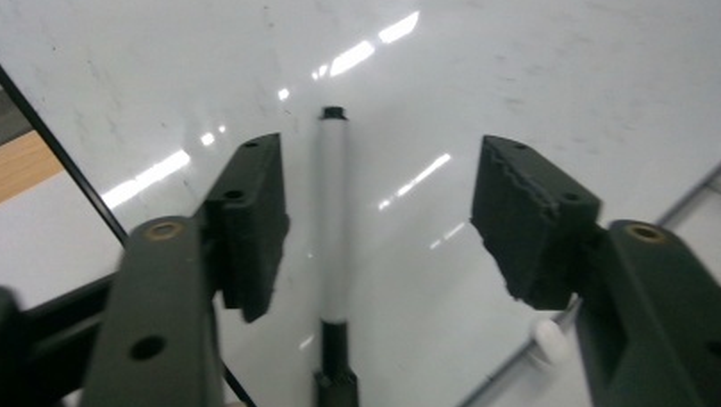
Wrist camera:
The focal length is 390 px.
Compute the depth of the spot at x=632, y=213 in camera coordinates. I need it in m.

~0.196 metres

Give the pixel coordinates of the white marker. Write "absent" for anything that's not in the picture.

x=334, y=220

